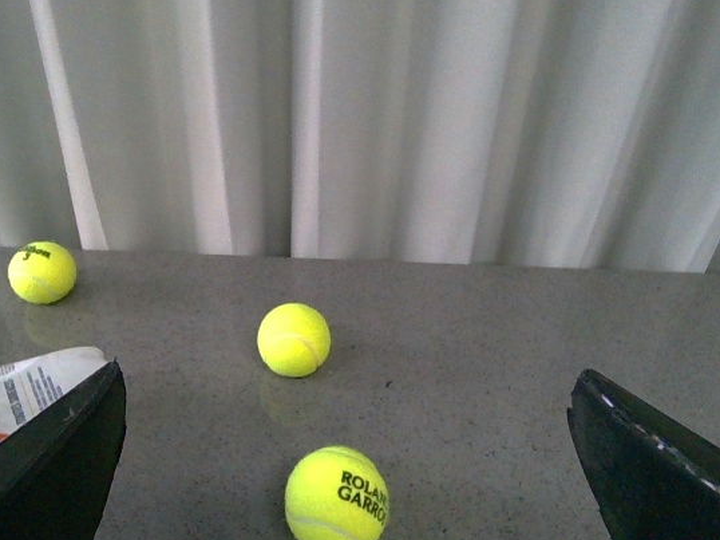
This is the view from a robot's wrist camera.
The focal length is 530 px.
What advance is still needed to bring the fingertips level with the tennis ball @ <335, 500> in millimetres?
approximately 133 millimetres
